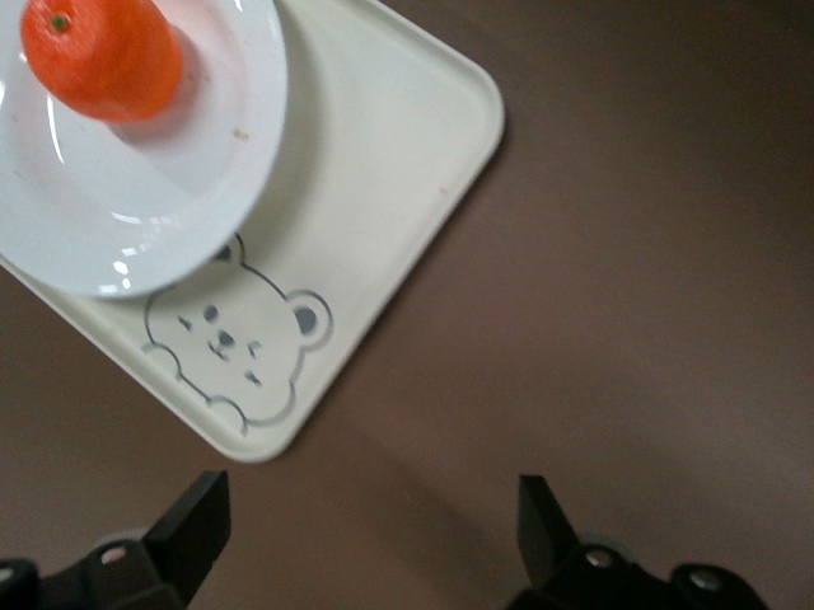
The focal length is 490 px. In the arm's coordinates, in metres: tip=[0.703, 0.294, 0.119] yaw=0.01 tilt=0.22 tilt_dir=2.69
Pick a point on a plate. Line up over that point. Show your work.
Plate: at (115, 210)
Spot straight below the gripper: (431, 407)
Offset right in the picture ≈ -0.199 m
Offset up in the picture ≈ 0.120 m
Picture right, in the arm's axes = (cos(yaw), sin(yaw)) = (cos(0.01), sin(0.01)) = (1.000, 0.010)
Picture up, in the arm's axes = (-sin(yaw), cos(yaw)) = (-0.010, 1.000)
Move = offset right × picture right + offset up × picture up = -0.199 × (1.000, 0.010) + 0.120 × (-0.010, 1.000) = (-0.200, 0.118) m
Goal = tip + move = (0.703, 0.294) + (-0.200, 0.118) = (0.503, 0.412) m
Distance to move = √((-0.200)² + 0.118²) = 0.232 m
Lined up to begin with (within 0.02 m)? 0.232 ≥ 0.02, so no
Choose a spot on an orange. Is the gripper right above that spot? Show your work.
Orange: at (106, 56)
Spot straight below the gripper: (431, 407)
Offset right in the picture ≈ -0.160 m
Offset up in the picture ≈ 0.190 m
Picture right, in the arm's axes = (cos(yaw), sin(yaw)) = (cos(0.01), sin(0.01)) = (1.000, 0.010)
Picture up, in the arm's axes = (-sin(yaw), cos(yaw)) = (-0.010, 1.000)
Move = offset right × picture right + offset up × picture up = -0.160 × (1.000, 0.010) + 0.190 × (-0.010, 1.000) = (-0.162, 0.188) m
Goal = tip + move = (0.703, 0.294) + (-0.162, 0.188) = (0.541, 0.482) m
Distance to move = √((-0.162)² + 0.188²) = 0.248 m
Lined up (within 0.02 m)? 0.248 ≥ 0.02, so no
